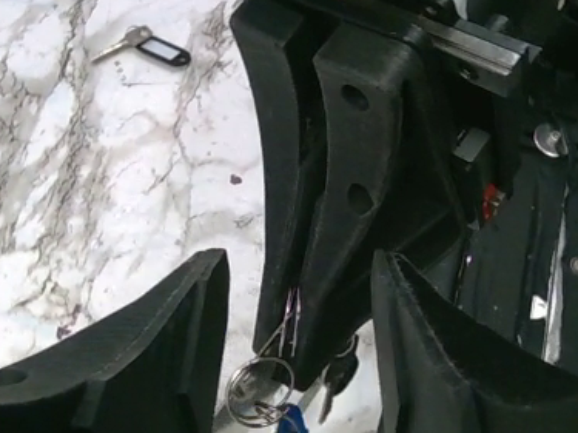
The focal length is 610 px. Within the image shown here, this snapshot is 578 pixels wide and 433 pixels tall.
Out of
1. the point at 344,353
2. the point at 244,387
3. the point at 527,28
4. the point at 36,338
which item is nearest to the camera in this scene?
the point at 527,28

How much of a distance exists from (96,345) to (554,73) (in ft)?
1.473

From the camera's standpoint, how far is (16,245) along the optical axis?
1.395 feet

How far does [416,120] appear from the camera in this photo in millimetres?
145

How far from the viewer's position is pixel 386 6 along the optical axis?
0.139m

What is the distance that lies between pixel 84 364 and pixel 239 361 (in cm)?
31.5

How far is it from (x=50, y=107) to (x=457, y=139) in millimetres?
385

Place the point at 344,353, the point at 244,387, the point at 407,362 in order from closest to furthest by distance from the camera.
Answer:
the point at 407,362
the point at 244,387
the point at 344,353

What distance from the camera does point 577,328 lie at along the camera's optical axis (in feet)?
1.266

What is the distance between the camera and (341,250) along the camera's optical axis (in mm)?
173

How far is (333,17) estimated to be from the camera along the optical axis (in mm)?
138

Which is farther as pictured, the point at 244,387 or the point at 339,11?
the point at 244,387

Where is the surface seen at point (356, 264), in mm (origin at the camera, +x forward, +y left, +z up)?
(186, -21, -15)

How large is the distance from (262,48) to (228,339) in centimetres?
27.5

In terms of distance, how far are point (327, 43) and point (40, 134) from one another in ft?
1.245

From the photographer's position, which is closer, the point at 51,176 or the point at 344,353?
the point at 344,353

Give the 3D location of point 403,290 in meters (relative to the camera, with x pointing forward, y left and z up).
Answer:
(0.113, -0.022, -0.014)

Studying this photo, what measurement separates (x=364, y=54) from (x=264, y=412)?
0.388 feet

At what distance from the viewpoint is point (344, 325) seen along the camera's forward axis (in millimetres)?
201

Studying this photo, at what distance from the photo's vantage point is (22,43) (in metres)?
0.496

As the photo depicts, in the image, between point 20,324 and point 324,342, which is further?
point 20,324

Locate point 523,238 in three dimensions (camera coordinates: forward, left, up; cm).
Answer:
(41.5, -16.5, -1.5)

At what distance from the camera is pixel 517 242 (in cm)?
41.4
